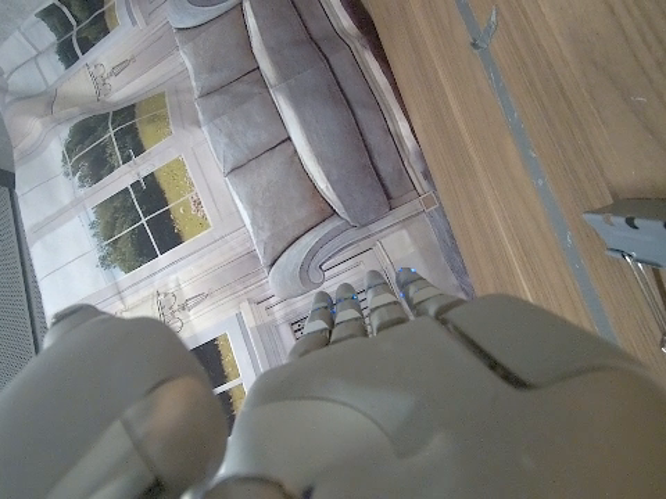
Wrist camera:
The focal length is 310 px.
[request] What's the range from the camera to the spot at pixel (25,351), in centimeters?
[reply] 115.7 cm.
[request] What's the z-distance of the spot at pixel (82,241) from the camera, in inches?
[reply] 24.7 in.
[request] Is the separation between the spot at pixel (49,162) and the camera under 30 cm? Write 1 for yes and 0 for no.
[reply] 0
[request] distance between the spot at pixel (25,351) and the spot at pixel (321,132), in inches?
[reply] 60.3 in.
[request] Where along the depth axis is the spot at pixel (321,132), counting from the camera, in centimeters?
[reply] 61.4 cm.
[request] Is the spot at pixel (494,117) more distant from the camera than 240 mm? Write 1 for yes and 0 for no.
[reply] 1
